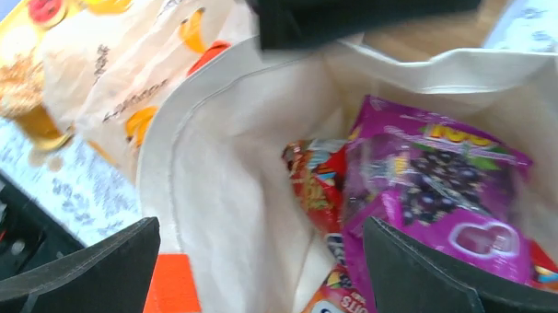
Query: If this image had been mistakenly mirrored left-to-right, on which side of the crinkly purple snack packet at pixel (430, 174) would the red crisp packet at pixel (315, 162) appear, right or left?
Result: Right.
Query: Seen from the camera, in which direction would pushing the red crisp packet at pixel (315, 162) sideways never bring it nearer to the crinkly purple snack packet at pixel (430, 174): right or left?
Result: Left.
